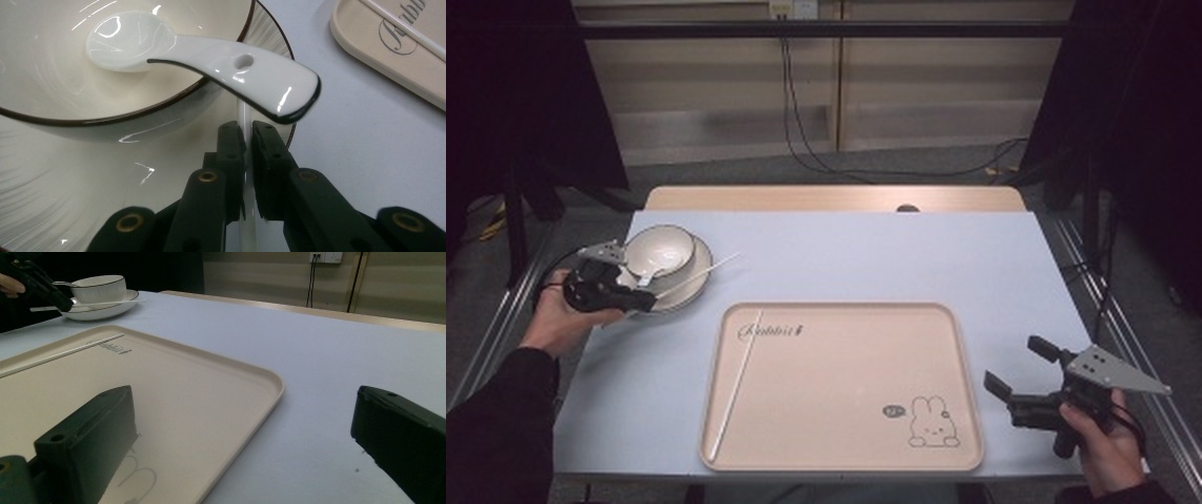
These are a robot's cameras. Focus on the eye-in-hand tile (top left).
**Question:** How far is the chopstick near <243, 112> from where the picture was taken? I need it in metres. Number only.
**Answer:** 0.105

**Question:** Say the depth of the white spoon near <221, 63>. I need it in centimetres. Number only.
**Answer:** 6.6

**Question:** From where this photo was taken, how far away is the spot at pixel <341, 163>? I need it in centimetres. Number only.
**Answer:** 14.0

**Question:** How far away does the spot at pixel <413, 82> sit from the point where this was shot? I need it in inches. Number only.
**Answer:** 6.0

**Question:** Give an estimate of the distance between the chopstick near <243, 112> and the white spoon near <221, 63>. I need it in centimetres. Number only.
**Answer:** 4.2

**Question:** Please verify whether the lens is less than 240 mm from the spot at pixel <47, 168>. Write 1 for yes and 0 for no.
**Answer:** 1

